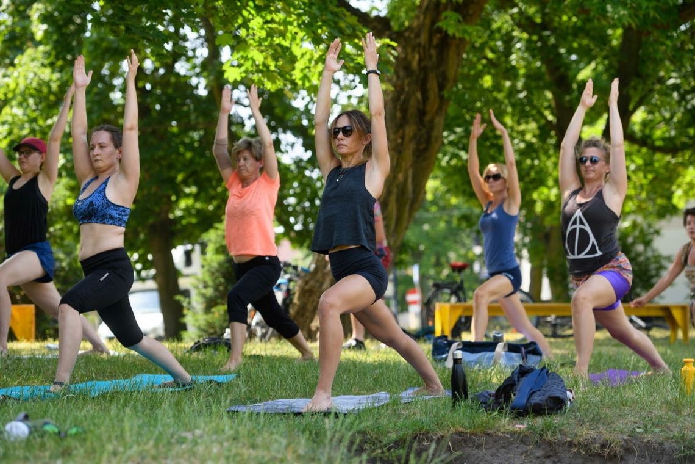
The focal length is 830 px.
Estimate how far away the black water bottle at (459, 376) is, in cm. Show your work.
Edges: (456, 350), (460, 400)
True size ≈ 33.9 cm
Size in the image = √((460 - 456)² + (400 - 350)²) = 50 px
Depth = focal length · true size / size in the image = 830 · 33.9 / 50 = 562.7 cm
